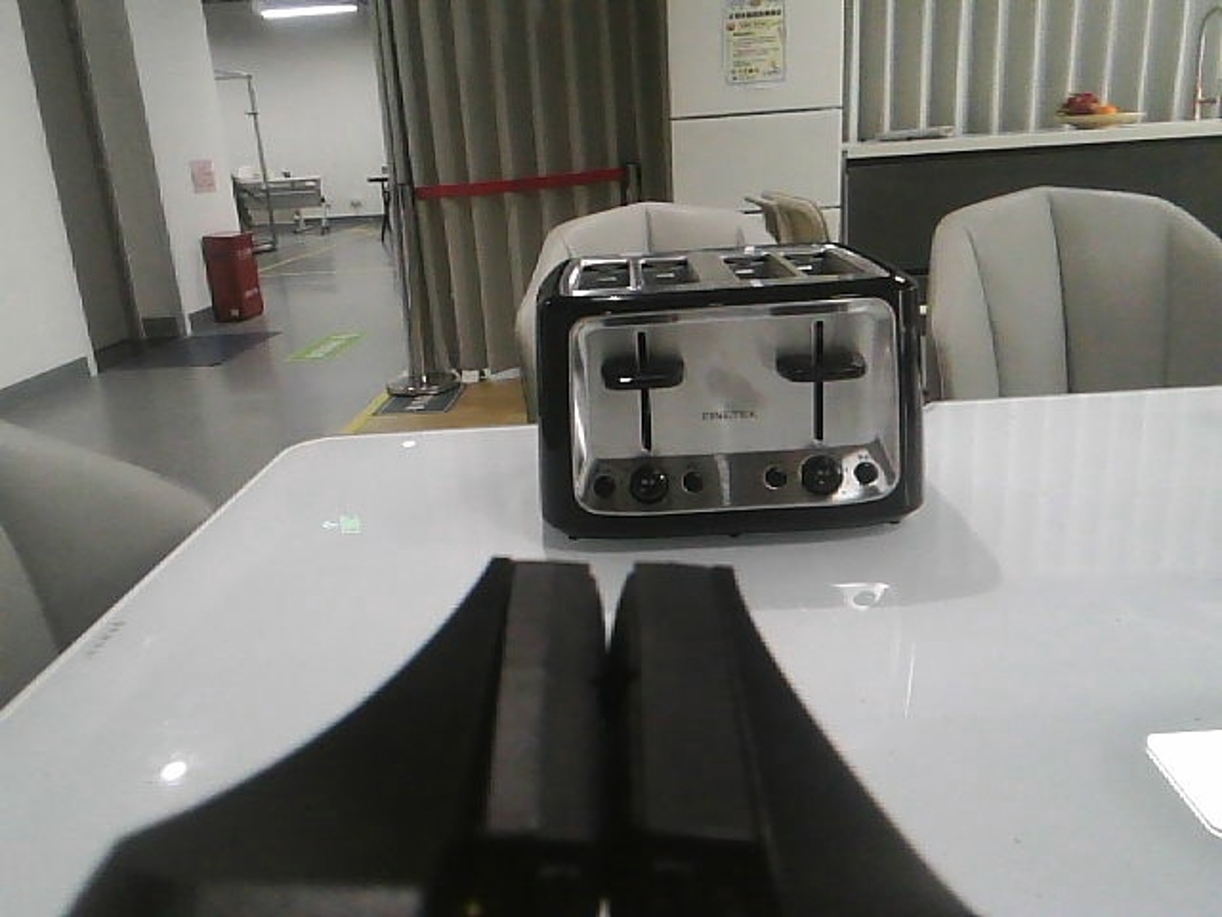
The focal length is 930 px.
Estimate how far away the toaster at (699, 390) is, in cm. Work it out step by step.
Actual span: about 25.5 cm
Edges: (539, 397), (918, 382)
Span in pixels = sqrt((918 - 539)^2 + (397 - 382)^2) = 379 px
Distance from the camera = focal length * actual span / span in pixels = 930 * 25.5 / 379 = 62.6 cm
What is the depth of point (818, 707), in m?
0.459
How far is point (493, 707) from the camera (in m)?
0.087
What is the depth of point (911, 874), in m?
0.069
